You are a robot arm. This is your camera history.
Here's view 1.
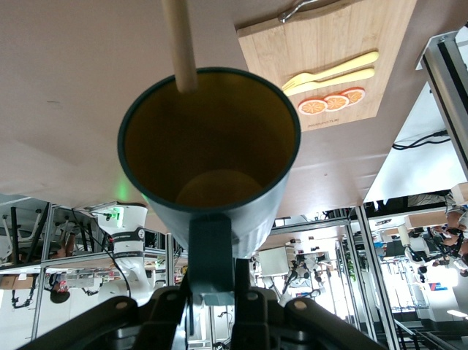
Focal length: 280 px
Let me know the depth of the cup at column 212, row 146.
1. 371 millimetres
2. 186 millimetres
2. 186 millimetres
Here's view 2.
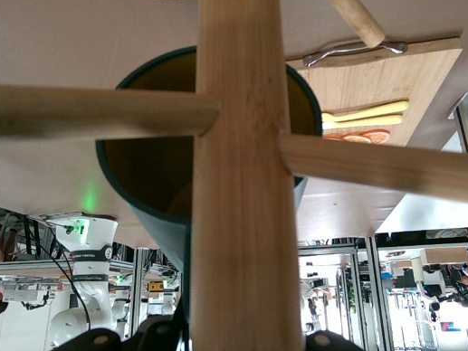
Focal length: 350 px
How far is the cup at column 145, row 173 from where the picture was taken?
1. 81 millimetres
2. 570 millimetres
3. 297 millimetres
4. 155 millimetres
4. 155 millimetres
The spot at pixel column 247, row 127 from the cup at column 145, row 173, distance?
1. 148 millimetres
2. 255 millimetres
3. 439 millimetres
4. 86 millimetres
4. 86 millimetres
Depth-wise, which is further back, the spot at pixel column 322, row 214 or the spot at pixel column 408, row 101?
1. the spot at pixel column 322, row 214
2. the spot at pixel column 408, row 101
1. the spot at pixel column 322, row 214
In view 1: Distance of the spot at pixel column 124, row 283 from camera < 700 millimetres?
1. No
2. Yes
1. No
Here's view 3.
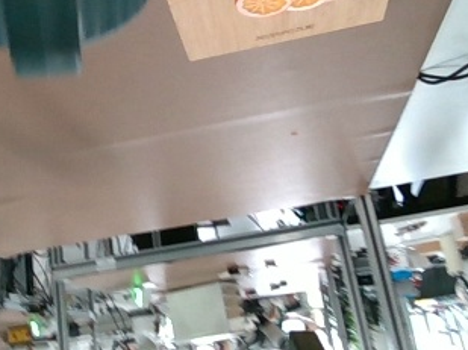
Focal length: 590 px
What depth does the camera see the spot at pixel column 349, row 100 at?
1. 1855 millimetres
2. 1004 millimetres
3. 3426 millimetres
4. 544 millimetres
2. 1004 millimetres
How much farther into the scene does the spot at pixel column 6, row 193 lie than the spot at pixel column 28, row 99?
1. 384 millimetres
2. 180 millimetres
1. 384 millimetres
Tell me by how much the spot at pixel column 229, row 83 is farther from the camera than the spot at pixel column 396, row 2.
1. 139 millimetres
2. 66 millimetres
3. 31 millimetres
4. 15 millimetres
1. 139 millimetres
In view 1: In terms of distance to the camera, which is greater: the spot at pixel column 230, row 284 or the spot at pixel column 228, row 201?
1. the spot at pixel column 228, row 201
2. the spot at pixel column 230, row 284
1. the spot at pixel column 228, row 201
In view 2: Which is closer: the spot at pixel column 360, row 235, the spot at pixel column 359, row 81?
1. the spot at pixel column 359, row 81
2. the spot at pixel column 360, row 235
1. the spot at pixel column 359, row 81
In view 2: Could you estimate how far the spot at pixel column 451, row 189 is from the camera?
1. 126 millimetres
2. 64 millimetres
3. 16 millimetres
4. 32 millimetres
2. 64 millimetres
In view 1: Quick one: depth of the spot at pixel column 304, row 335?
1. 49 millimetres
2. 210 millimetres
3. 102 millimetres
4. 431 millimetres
3. 102 millimetres
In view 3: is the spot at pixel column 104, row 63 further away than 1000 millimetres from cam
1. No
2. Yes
1. No
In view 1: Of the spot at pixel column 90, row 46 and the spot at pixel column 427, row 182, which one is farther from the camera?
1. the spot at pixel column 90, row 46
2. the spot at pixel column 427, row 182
2. the spot at pixel column 427, row 182
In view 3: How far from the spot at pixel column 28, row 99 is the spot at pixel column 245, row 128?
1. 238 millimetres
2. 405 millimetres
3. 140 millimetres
2. 405 millimetres
